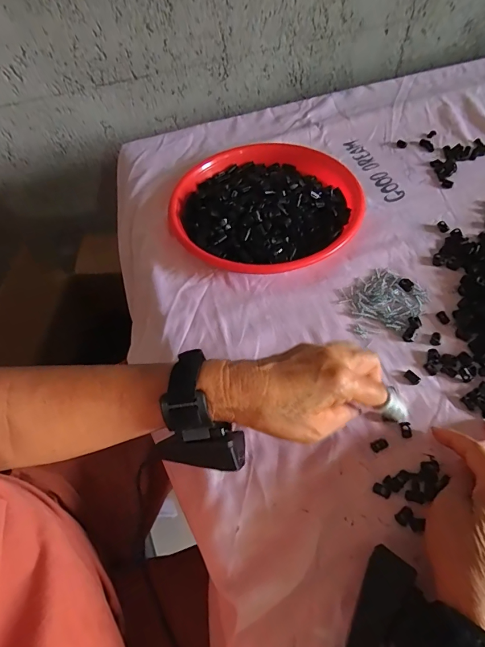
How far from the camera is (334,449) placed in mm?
347

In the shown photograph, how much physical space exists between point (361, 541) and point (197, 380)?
0.610ft

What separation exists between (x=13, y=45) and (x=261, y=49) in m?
0.462

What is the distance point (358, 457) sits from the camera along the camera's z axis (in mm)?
343

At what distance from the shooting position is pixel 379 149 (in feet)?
1.944

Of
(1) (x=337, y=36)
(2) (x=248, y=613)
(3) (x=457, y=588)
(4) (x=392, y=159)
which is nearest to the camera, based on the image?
(3) (x=457, y=588)

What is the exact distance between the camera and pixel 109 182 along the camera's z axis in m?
0.889

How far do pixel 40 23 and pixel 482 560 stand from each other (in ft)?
3.000

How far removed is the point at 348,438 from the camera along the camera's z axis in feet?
1.157

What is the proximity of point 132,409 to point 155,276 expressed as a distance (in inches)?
9.14

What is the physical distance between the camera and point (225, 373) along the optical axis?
29.1 cm

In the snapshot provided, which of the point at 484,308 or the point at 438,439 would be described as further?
the point at 484,308

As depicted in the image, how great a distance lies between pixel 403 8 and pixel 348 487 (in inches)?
38.74

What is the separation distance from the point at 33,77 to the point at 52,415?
700 millimetres

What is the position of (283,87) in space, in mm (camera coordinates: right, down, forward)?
(93, -538, 861)

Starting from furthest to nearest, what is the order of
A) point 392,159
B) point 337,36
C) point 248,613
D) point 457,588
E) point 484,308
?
point 337,36, point 392,159, point 484,308, point 248,613, point 457,588

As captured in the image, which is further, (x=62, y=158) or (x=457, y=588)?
(x=62, y=158)

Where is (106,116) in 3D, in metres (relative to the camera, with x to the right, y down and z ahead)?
(-0.285, -0.433, 0.790)

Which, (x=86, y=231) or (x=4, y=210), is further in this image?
(x=86, y=231)

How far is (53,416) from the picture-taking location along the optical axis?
291 millimetres

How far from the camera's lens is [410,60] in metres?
0.920

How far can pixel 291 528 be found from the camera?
1.027ft

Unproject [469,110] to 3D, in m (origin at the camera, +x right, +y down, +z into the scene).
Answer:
(0.379, -0.356, 0.627)
